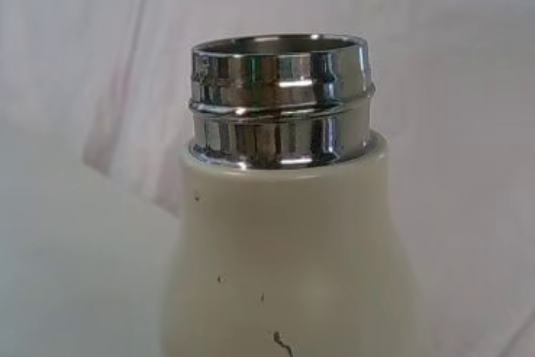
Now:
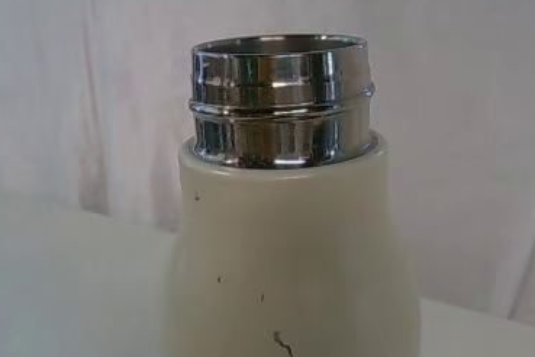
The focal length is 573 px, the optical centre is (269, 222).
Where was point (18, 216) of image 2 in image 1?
[23, 153]
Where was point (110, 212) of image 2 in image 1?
[113, 173]
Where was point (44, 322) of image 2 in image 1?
[43, 275]
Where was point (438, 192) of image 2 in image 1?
[445, 255]
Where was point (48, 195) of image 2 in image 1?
[52, 137]
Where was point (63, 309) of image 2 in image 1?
[63, 267]
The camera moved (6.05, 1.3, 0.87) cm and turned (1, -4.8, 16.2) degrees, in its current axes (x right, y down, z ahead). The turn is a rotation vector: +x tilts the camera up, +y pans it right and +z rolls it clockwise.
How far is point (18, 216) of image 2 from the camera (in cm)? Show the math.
Same point in image 1: (23, 153)
Lens distortion: small
Corrected for the turn = (23, 153) rotated by (-1, 4.8, -16.2) degrees = (70, 227)
Parallax in x = 70 - 18 = 52 px
Pixels from centre = 70 - 269 = -199 px
Depth = (focal length * move right - pixels from centre * move ahead) / parallax = (573 * 6.05 - (-199) * 0.87) / 52 = (3466.65 - (-173.13)) / 52 = 3639.78 / 52 = 70.0 cm
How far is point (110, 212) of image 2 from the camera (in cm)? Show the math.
Same point in image 1: (113, 173)
Lens distortion: small
Corrected for the turn = (113, 173) rotated by (-1, 4.8, -16.2) degrees = (157, 222)
Parallax in x = 157 - 110 = 47 px
Pixels from centre = 157 - 269 = -112 px
Depth = (focal length * move right - pixels from centre * move ahead) / parallax = (573 * 6.05 - (-112) * 0.87) / 47 = (3466.65 - (-97.44)) / 47 = 3564.09 / 47 = 75.8 cm
